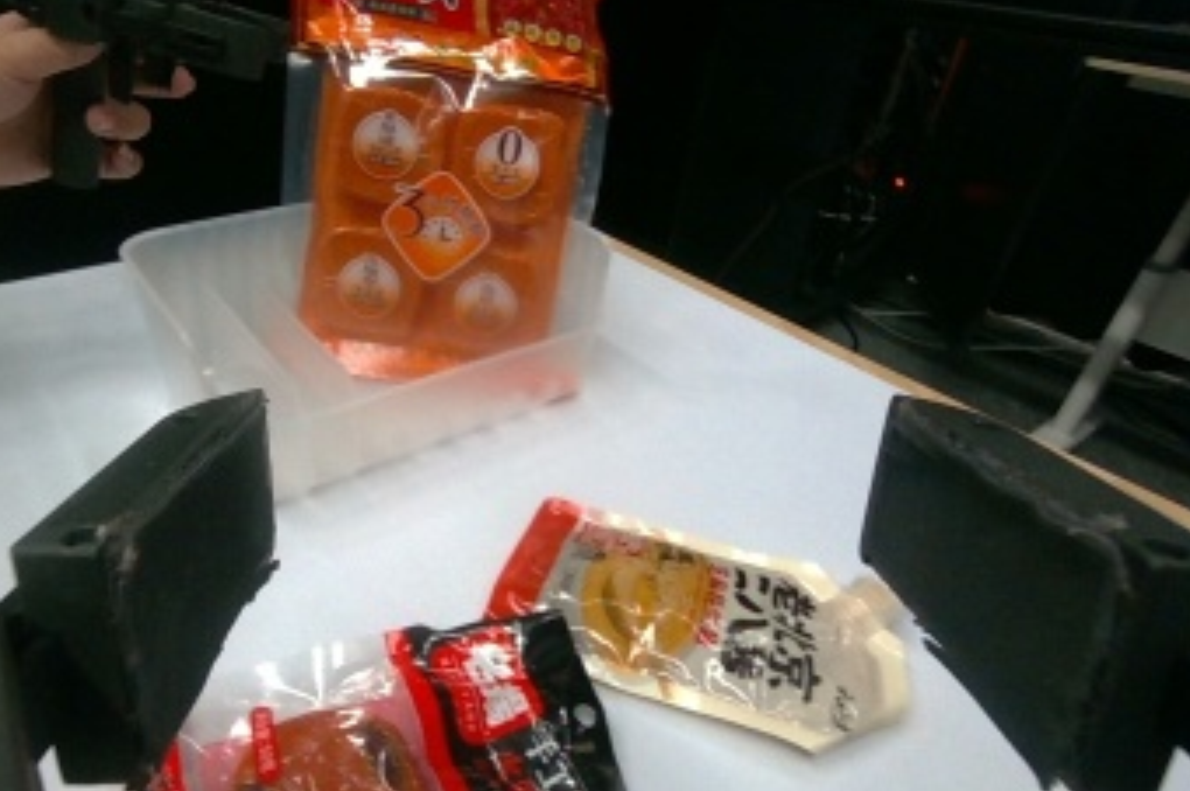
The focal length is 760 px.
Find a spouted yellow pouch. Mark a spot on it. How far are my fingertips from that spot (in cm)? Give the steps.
Where the fingertips would meet: at (551, 459), depth ≈ 11.2 cm
Spouted yellow pouch: at (719, 628), depth ≈ 29.4 cm
Forward = object depth - fingertip depth = 29.4 - 11.2 = 18.2 cm
Right of the fingertips ≈ 8.0 cm
Down from the fingertips ≈ 7.9 cm
Straight-line distance = √(forward² + right² + down²) = √(18.2² + 8.0² + 7.9²) = 21.4 cm
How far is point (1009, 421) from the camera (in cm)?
160.1
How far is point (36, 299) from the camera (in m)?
0.516
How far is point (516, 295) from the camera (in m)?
0.441
